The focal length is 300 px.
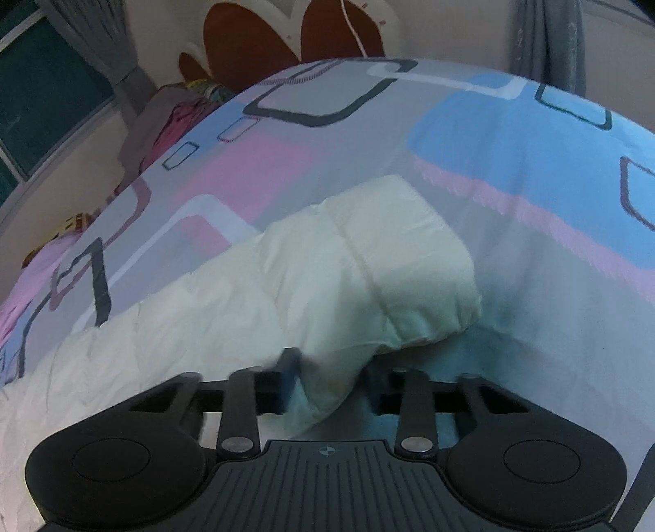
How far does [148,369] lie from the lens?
7.61 inches

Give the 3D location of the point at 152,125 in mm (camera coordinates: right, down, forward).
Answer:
(-750, -675, 1021)

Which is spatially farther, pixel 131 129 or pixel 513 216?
pixel 131 129

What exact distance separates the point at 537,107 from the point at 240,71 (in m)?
1.18

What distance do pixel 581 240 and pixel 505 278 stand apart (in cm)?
7.8

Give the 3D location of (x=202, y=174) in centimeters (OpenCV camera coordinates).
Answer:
(-16.8, -14.5, 36.6)

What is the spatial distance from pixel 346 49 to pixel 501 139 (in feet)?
2.25

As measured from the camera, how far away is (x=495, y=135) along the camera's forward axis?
0.821ft

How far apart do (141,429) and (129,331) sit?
0.21m

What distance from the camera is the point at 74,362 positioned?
21.5 centimetres

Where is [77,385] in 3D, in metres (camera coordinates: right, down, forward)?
(-0.235, 0.096, 0.201)

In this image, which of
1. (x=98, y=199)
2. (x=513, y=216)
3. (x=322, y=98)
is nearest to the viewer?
(x=513, y=216)

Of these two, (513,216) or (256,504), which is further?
(513,216)

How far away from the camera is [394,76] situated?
0.38m

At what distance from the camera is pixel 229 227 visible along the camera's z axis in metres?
0.28

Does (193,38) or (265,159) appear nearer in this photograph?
(265,159)

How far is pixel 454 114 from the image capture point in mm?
286

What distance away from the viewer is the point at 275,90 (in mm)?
485

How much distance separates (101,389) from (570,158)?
1.574ft

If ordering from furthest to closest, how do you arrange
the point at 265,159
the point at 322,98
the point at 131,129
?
the point at 131,129
the point at 322,98
the point at 265,159

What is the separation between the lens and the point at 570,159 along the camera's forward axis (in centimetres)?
20.9

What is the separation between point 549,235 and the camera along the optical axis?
0.571 feet

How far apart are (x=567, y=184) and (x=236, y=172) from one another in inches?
13.82
